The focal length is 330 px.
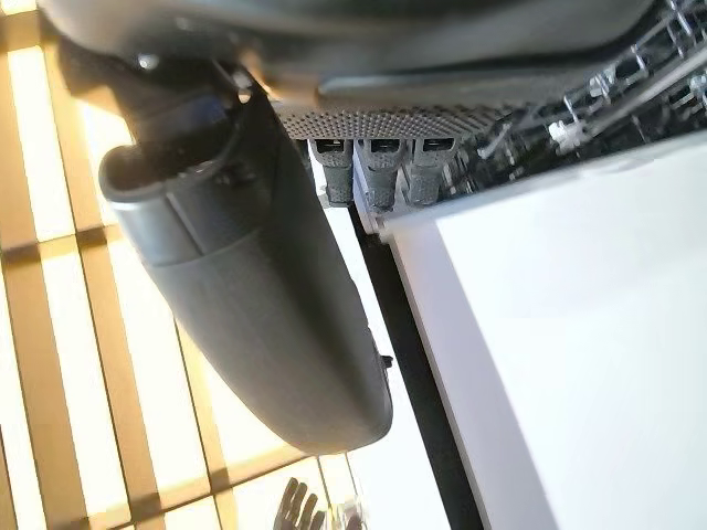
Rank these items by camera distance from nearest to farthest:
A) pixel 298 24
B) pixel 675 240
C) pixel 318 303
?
pixel 298 24 → pixel 318 303 → pixel 675 240

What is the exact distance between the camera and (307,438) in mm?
93

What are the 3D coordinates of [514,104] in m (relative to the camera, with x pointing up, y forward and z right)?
(0.035, 0.069, 0.034)

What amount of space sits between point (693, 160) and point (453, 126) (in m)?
0.435

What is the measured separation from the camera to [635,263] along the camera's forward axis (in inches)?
11.40

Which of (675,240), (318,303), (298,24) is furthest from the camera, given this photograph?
(675,240)

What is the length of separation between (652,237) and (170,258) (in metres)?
0.392

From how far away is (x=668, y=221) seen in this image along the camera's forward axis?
1.031ft

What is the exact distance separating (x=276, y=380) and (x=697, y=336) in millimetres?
372

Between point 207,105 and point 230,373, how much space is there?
0.054 m

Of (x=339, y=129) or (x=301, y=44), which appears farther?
(x=339, y=129)

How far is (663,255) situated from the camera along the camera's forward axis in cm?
29.9

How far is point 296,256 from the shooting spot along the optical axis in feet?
0.206

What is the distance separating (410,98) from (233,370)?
0.067 metres

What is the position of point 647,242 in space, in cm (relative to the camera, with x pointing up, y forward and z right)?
(2.8, 30.0, 26.6)

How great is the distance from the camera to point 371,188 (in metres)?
0.151

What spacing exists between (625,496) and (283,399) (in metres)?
0.276

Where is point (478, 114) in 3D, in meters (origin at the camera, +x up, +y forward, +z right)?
(0.036, 0.075, 0.029)

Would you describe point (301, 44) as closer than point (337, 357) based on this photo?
Yes

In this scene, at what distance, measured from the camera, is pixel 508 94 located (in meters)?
0.065

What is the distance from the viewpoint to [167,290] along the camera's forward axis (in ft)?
0.211

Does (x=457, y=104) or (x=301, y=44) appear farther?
(x=457, y=104)

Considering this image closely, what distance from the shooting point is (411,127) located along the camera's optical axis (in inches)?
3.32
